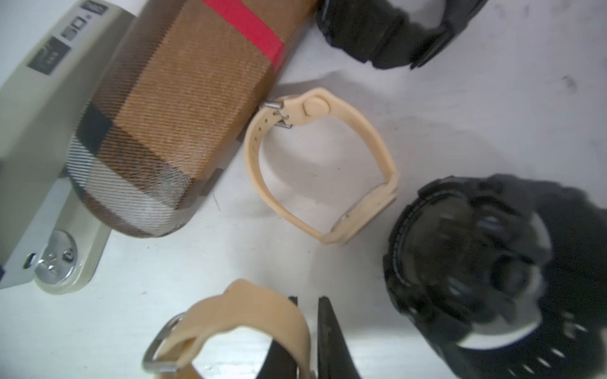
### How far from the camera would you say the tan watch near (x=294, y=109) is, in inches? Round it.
4 in

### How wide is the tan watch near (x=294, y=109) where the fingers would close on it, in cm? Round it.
7 cm

